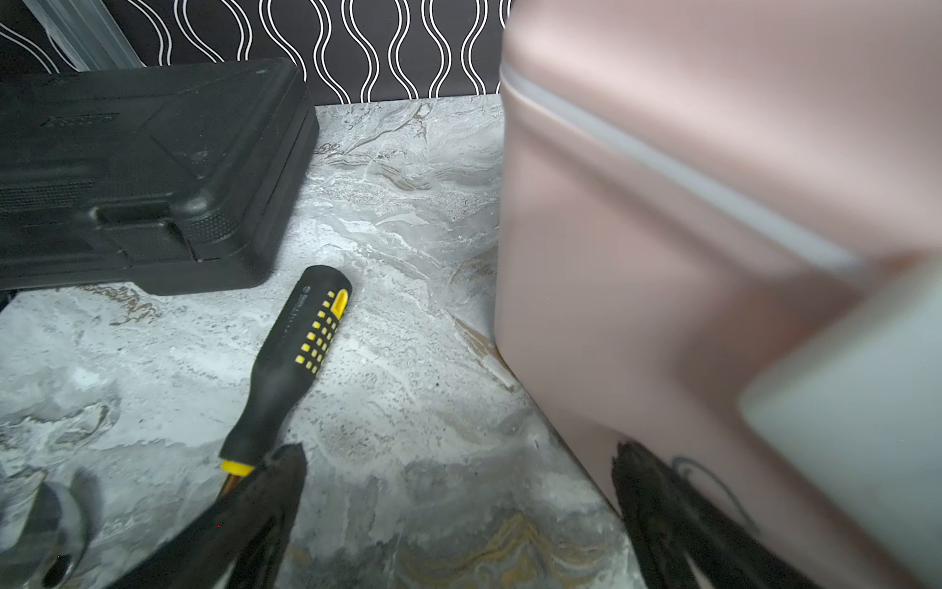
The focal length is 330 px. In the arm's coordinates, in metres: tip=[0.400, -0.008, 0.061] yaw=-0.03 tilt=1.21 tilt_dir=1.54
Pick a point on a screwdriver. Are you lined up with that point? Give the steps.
Screwdriver: pixel (300, 346)
Spot straight below the gripper: (465, 503)
Error right in the image ≈ -0.076 m
Error up in the image ≈ 0.055 m
Image right, in the arm's axes = (cos(yaw), sin(yaw)) = (cos(-0.03), sin(-0.03)) = (1.000, -0.030)
Image up, in the arm's axes = (-sin(yaw), cos(yaw)) = (0.030, 1.000)
Move = error right · image right + error up · image up = -0.076 · (1.000, -0.030) + 0.055 · (0.030, 1.000) = (-0.074, 0.057) m
New position = tip + move = (0.400, -0.008) + (-0.074, 0.057) = (0.326, 0.049) m
Length of the move = √((-0.074)² + 0.057²) = 0.093 m
Lined up (within 0.02 m)? 0.093 ≥ 0.02, so no
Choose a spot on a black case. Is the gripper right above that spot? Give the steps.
Black case: pixel (143, 168)
Spot straight below the gripper: (465, 503)
Error right in the image ≈ -0.170 m
Error up in the image ≈ 0.132 m
Image right, in the arm's axes = (cos(yaw), sin(yaw)) = (cos(-0.03), sin(-0.03)) = (1.000, -0.030)
Image up, in the arm's axes = (-sin(yaw), cos(yaw)) = (0.030, 1.000)
Move = error right · image right + error up · image up = -0.170 · (1.000, -0.030) + 0.132 · (0.030, 1.000) = (-0.166, 0.137) m
New position = tip + move = (0.400, -0.008) + (-0.166, 0.137) = (0.234, 0.129) m
Length of the move = √((-0.166)² + 0.137²) = 0.215 m
Lined up (within 0.02 m)? 0.215 ≥ 0.02, so no
